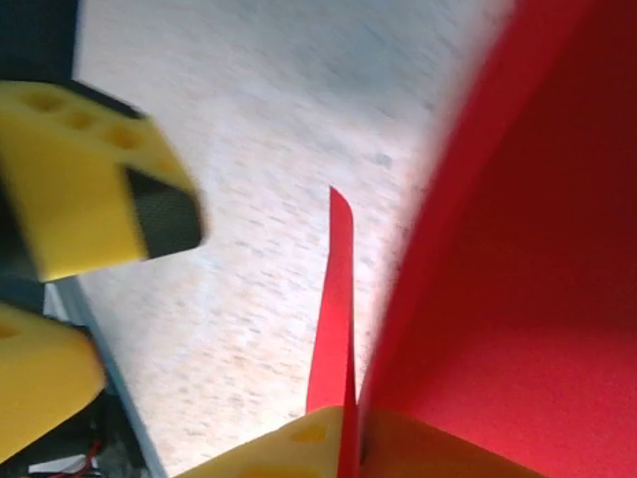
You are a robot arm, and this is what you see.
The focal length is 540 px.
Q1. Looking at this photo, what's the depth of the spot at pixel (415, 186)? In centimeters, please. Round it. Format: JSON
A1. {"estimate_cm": 18}

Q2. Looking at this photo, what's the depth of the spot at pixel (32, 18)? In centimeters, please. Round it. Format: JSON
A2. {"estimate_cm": 61}

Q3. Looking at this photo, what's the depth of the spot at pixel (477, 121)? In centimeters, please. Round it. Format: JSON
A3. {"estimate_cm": 16}

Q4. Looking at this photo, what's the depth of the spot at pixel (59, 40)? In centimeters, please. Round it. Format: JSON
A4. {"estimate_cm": 63}

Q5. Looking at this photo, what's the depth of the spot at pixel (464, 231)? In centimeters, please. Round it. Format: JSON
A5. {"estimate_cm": 16}

